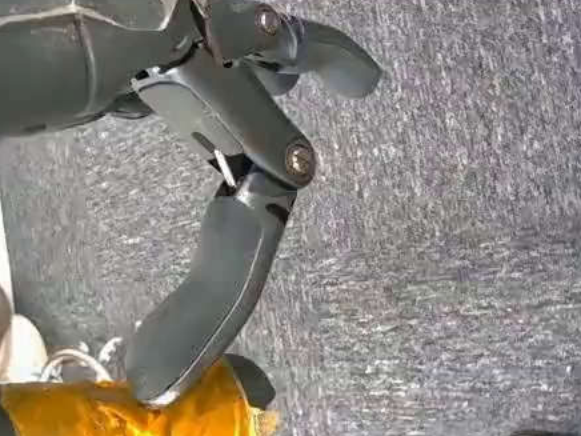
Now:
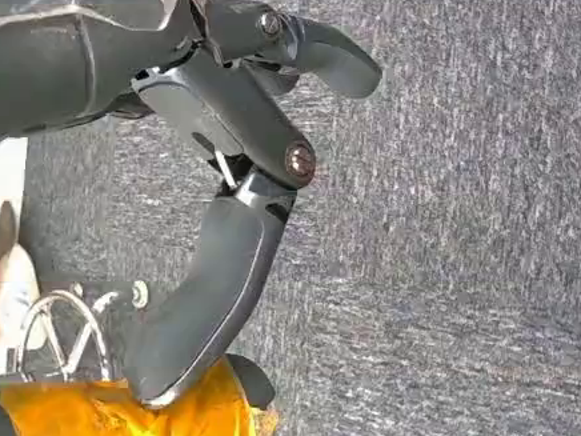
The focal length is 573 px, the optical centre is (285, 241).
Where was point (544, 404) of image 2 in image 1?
[559, 321]
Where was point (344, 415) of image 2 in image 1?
[369, 393]
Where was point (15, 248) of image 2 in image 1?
[14, 320]
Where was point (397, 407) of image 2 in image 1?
[418, 368]
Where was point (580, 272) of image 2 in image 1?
[556, 180]
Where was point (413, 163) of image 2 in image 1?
[369, 125]
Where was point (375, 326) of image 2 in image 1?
[375, 294]
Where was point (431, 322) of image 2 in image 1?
[427, 273]
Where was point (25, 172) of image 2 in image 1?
[8, 251]
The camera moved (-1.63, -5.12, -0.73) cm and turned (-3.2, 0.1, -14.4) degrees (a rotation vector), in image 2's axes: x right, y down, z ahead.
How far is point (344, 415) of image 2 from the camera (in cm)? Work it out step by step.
In image 1: (369, 393)
Lens distortion: small
Without the rotation = (369, 393) rotated by (3.2, -0.1, 14.4) degrees = (331, 375)
Shift in y = 375 - 415 = -40 px
Pixels from centre = 375 - 241 = 134 px
Depth = (focal length * move down - pixels from centre * move ahead) / shift = (573 * (-5.12) - 134 * (-0.73)) / (-40) = (-2933.76 - (-97.82)) / (-40) = -2835.94 / (-40) = 70.9 cm
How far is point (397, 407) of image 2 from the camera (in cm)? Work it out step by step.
In image 1: (418, 368)
Lens distortion: small
Without the rotation = (418, 368) rotated by (3.2, -0.1, 14.4) degrees = (384, 364)
Shift in y = 364 - 407 = -43 px
Pixels from centre = 364 - 241 = 123 px
Depth = (focal length * move down - pixels from centre * move ahead) / shift = (573 * (-5.12) - 123 * (-0.73)) / (-43) = (-2933.76 - (-89.79)) / (-43) = -2843.97 / (-43) = 66.1 cm
